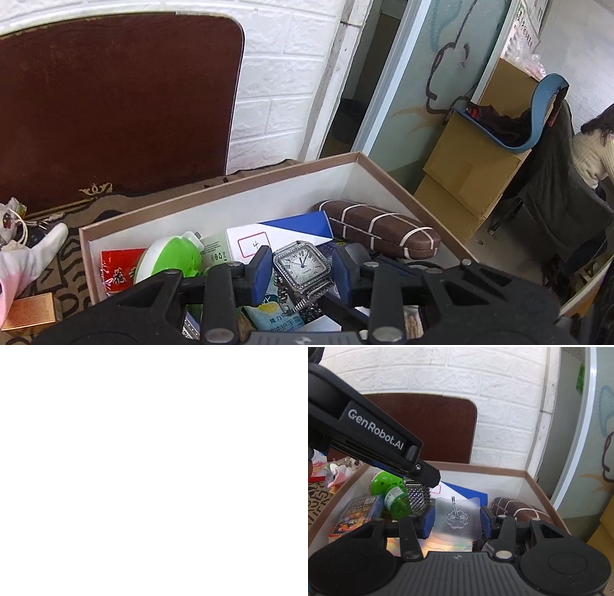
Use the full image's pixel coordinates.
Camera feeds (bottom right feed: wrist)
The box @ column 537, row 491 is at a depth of 0.24 m.
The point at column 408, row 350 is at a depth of 0.32 m.
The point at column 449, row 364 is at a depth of 0.36 m.
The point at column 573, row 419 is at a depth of 1.26 m.
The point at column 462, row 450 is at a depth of 0.42 m.
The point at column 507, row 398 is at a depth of 0.41 m.
